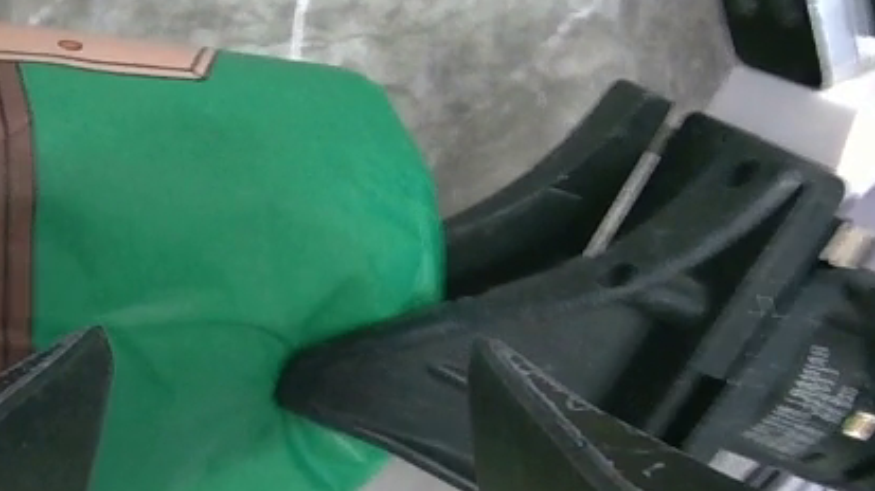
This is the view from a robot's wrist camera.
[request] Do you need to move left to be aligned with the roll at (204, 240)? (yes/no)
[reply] yes
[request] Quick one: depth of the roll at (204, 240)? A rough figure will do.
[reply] Approximately 171 mm.
